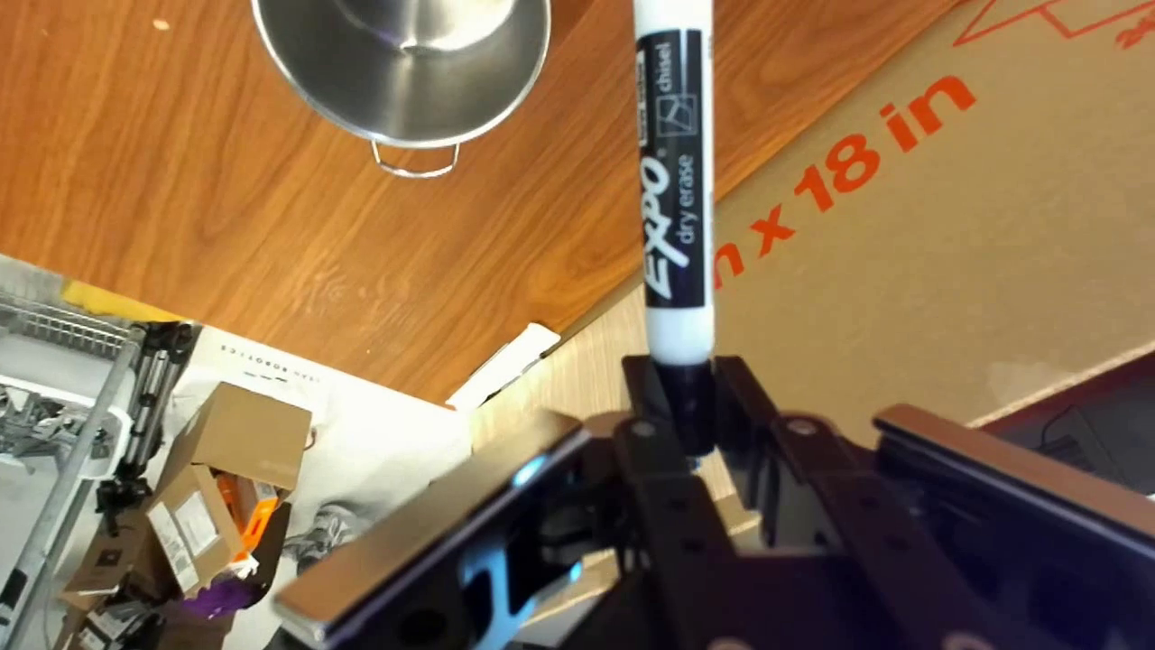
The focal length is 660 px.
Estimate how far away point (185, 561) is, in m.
1.587
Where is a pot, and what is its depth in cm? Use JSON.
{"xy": [415, 70], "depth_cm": 28.3}
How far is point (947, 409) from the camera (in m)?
0.254
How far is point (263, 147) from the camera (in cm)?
33.0
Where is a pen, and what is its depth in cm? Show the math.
Location: (679, 224)
Edge pixels: (642, 227), (712, 227)
Span in the image = 712 - 642 = 70 px
Physical span ≈ 1.6 cm
Depth = focal length * physical span / span in the image = 660 * 1.6 / 70 = 15.1 cm
